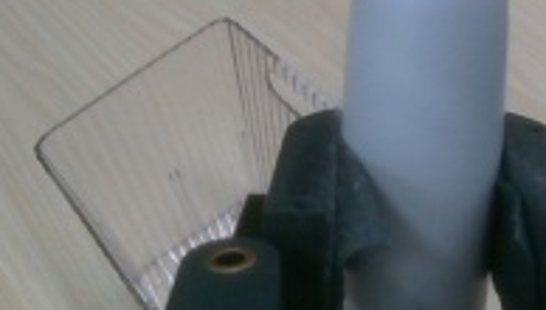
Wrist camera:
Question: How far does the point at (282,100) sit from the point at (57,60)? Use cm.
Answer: 22.6 cm

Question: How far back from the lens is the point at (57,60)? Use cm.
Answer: 42.1 cm

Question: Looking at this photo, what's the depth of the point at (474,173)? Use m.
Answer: 0.084 m

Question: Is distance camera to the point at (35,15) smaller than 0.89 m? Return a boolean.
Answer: true

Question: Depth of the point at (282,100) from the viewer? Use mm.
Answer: 252 mm

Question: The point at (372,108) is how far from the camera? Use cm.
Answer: 8.5 cm

